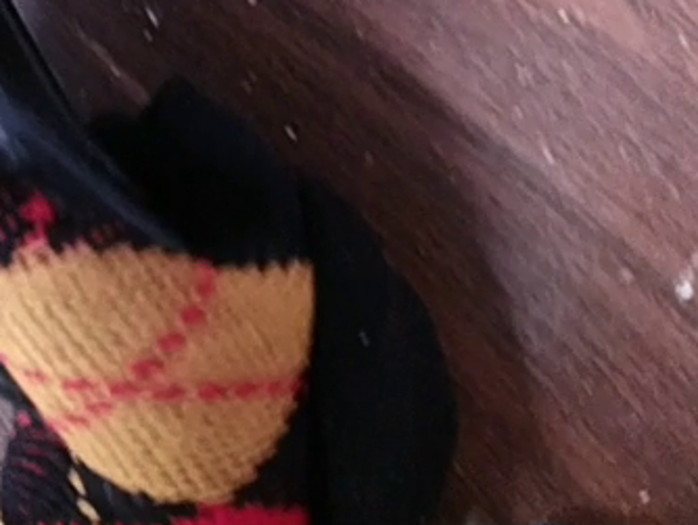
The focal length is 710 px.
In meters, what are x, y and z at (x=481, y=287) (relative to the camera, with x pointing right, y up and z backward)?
(0.020, -0.004, -0.104)

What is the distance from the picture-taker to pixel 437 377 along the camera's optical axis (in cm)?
10.0

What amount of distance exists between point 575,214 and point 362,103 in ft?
0.121

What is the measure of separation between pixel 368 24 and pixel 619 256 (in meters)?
0.052

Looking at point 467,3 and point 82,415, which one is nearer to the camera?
point 82,415

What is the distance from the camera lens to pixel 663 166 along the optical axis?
9.3 centimetres

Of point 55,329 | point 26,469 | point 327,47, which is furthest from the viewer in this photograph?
point 327,47

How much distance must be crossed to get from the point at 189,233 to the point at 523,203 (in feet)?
0.160

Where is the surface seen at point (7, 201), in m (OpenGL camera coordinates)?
(-0.035, 0.006, -0.067)

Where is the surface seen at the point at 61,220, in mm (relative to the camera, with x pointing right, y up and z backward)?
(-29, 4, -68)

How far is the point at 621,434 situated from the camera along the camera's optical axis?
97 millimetres

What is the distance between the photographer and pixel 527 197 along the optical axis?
101 millimetres

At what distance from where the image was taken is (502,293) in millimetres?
103

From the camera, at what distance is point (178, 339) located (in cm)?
7.1

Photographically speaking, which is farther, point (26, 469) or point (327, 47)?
point (327, 47)

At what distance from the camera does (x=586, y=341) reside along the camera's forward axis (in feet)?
0.324

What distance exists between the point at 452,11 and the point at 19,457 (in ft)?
0.298

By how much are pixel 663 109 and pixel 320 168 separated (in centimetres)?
5.4

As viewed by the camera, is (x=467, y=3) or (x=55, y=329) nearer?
(x=55, y=329)

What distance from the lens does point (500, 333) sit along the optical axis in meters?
0.104

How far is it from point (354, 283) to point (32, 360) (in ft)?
0.139

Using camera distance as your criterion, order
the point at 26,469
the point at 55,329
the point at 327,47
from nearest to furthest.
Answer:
the point at 55,329 → the point at 26,469 → the point at 327,47

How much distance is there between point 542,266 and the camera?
0.101 m
